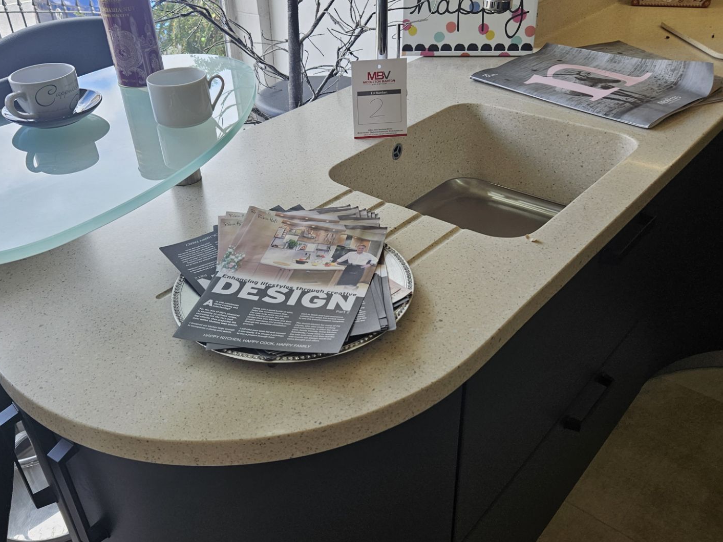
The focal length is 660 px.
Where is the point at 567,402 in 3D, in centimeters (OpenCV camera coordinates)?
(37, 24, 120)

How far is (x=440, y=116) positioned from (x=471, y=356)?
2.53ft

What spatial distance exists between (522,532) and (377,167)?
76cm

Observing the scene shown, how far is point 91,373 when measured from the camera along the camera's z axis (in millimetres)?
707

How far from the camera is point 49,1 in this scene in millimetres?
2475

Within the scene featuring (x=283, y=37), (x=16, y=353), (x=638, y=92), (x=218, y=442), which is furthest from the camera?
(x=283, y=37)

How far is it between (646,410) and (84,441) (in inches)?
65.5

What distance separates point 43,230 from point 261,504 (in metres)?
0.47

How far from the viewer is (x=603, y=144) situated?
130 cm

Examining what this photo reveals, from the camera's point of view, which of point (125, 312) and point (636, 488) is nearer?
point (125, 312)

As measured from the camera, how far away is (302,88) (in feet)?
5.66

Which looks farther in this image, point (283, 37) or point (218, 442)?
point (283, 37)

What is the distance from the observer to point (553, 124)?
4.40 ft

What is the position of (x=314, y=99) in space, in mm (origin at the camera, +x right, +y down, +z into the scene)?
(-112, -409, 1581)

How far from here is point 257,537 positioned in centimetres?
73

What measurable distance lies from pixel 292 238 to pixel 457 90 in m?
0.77

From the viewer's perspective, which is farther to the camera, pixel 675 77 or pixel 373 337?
pixel 675 77

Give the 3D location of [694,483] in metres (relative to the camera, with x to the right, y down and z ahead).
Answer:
(0.83, 0.53, 1.67)

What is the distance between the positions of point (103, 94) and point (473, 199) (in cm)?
82

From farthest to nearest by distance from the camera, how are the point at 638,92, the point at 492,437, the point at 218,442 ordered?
the point at 638,92 → the point at 492,437 → the point at 218,442

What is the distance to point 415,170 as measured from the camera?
1363mm

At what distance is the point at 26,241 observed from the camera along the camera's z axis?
33.3 inches

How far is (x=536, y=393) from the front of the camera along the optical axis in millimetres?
1024
